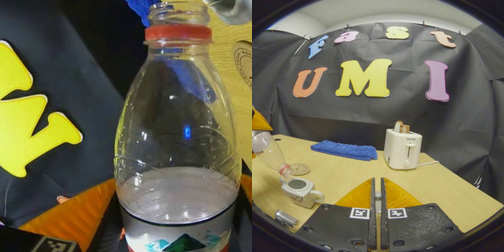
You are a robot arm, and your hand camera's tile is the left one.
How far from the camera would you say the bottle seen at <177, 158> is? I need it in cm.

9.4

How far is the spot at pixel <180, 223> from me, looking through this camera? I need it in cm.

9.5

How far does the spot at pixel <78, 112> lie from the point of view of this shot? I need it in cm.

62.1

Compare the depth of the spot at pixel <84, 3> and the spot at pixel <92, 172>. Which is farther?

spot at pixel <92, 172>

Depth of the spot at pixel <25, 107> from the viewer? I need it in cm.

61.1

The spot at pixel <97, 82> — depth? I need it in cm.

58.6

Give me the depth of the spot at pixel <58, 6>. I need it in cm.

51.0

